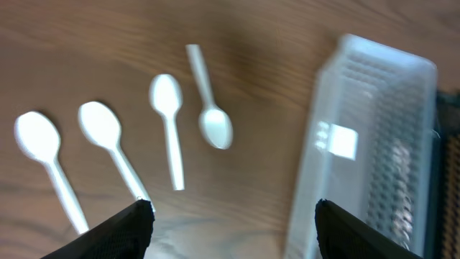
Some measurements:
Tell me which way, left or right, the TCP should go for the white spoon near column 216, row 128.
Left
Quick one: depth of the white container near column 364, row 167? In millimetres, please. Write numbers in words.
Three hundred sixty-two millimetres
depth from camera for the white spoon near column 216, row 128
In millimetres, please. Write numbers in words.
Three hundred thirty-one millimetres
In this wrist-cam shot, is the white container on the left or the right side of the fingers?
Right
